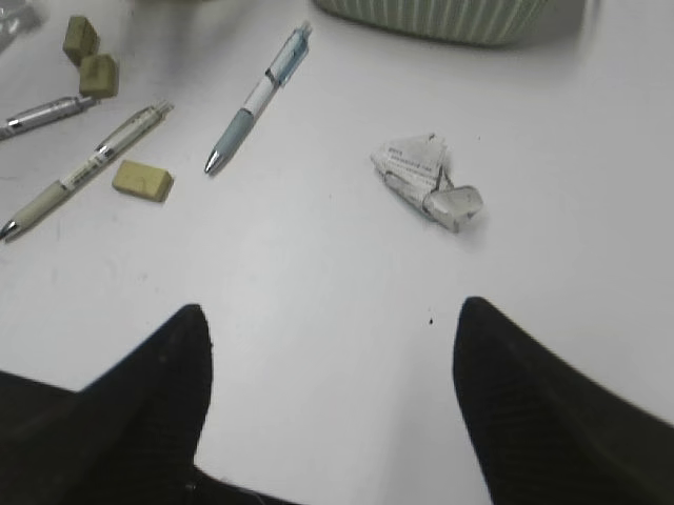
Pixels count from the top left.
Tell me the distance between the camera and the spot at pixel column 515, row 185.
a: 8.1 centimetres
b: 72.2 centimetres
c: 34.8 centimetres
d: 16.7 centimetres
c
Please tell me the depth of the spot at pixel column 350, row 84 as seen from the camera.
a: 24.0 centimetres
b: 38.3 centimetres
b
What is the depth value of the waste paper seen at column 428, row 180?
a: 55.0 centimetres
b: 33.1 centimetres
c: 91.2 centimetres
b
